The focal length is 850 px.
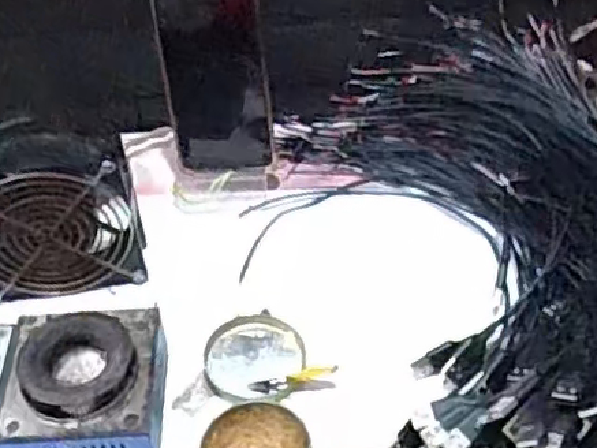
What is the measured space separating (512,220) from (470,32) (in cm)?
16.3

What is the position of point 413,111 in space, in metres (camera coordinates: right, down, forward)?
(0.093, -0.091, 0.691)

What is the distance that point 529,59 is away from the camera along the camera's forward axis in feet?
2.16

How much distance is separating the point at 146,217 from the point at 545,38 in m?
0.34

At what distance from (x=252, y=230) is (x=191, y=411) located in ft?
0.53

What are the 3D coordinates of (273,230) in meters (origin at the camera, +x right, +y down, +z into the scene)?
(-0.019, 0.005, 0.641)

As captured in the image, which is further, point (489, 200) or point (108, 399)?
point (489, 200)

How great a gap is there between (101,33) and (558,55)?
360mm

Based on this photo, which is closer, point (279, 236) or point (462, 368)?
point (462, 368)

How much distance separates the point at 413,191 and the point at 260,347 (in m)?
0.18

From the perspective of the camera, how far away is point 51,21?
2.172 ft

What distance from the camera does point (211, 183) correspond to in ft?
2.16

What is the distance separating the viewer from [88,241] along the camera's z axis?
0.58 metres

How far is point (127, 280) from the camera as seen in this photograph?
0.61 meters

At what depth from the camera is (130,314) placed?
53.7cm

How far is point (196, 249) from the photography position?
634 mm

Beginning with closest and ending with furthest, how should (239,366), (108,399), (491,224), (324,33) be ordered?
(108,399), (239,366), (491,224), (324,33)

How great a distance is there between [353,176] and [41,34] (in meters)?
0.27

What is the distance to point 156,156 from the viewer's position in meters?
0.72

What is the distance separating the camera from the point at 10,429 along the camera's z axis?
48.7cm

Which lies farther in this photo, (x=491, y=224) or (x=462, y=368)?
(x=491, y=224)

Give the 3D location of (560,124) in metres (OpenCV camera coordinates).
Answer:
(0.193, -0.073, 0.633)

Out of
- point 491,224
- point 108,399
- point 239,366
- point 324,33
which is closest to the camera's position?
point 108,399
